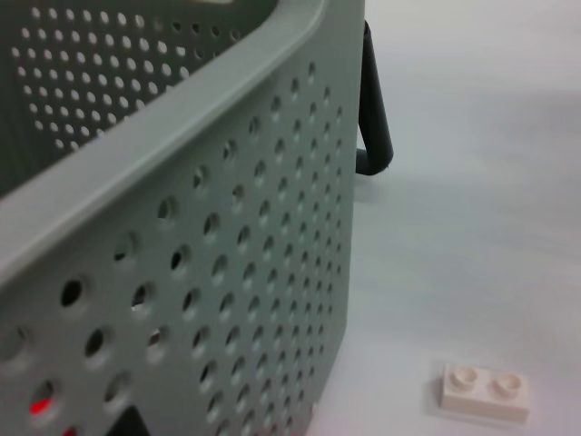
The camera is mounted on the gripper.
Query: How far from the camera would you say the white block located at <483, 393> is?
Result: Roughly 21.1cm.
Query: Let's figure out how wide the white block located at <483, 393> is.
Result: Roughly 1.8cm.
